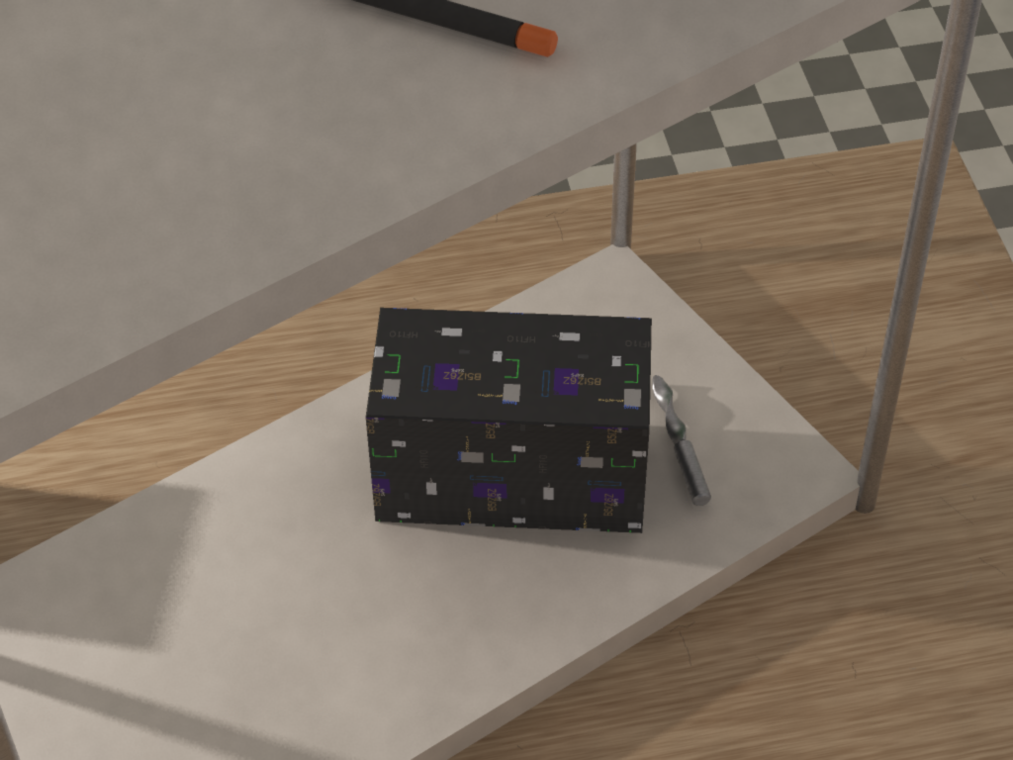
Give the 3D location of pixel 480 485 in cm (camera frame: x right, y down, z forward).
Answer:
(-1.2, 4.6, 92.1)

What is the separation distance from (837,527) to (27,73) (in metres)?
0.452

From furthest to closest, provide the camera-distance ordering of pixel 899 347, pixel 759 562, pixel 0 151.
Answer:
1. pixel 759 562
2. pixel 899 347
3. pixel 0 151

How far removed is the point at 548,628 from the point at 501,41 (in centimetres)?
31.5

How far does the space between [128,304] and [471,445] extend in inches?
12.02

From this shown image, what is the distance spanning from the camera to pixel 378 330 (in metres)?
0.921

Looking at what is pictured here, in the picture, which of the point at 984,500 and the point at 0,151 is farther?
the point at 984,500

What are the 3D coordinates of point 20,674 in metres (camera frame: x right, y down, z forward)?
(-0.208, 0.126, 0.897)

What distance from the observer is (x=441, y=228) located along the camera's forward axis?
2.135 ft

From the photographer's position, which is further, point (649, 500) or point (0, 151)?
point (649, 500)

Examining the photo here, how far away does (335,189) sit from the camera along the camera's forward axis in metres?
0.645

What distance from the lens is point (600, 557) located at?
3.064 feet

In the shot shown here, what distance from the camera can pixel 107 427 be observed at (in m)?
1.007

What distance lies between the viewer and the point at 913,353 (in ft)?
3.390

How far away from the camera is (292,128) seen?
663mm

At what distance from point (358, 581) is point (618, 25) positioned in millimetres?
327

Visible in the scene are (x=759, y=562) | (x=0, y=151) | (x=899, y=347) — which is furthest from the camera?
(x=759, y=562)

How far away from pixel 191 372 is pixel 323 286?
0.407 m

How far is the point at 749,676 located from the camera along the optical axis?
914 millimetres

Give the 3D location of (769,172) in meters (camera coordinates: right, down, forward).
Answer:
(0.140, -0.110, 1.116)

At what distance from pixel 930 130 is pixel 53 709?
43.2cm

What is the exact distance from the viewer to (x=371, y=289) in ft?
3.491
